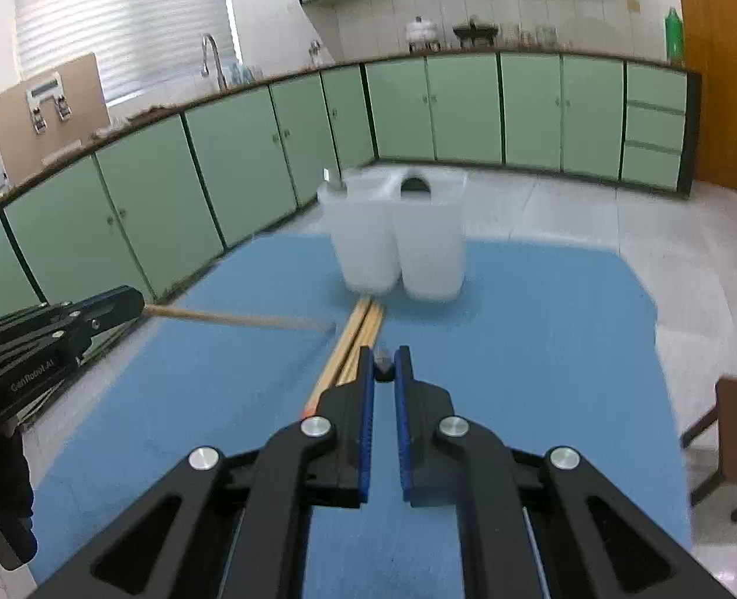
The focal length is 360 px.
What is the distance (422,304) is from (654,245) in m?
1.40

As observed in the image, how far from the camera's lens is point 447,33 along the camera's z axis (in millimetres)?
1968

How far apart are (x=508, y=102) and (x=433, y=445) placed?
2.10 metres

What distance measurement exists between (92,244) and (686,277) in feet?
7.44

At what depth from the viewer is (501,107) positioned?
67.96 inches

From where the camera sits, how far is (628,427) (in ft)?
0.71

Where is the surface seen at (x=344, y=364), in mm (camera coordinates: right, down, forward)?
(-23, 62, 338)

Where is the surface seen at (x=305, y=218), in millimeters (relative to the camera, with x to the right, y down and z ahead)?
(-341, -428, 1863)

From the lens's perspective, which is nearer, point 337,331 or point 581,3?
point 337,331

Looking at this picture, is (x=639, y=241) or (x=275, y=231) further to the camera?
(x=275, y=231)

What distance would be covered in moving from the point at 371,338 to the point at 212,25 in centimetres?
227.8

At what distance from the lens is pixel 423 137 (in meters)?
2.13

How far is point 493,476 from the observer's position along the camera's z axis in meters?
0.06

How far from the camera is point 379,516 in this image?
217mm

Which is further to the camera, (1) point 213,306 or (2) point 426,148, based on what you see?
(2) point 426,148

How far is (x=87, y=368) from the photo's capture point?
3.701 ft

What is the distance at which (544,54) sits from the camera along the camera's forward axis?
54.46 inches

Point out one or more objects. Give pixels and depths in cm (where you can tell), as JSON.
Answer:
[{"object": "wooden chopstick", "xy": [241, 320]}, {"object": "blue mat", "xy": [546, 331], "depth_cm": 31.9}]
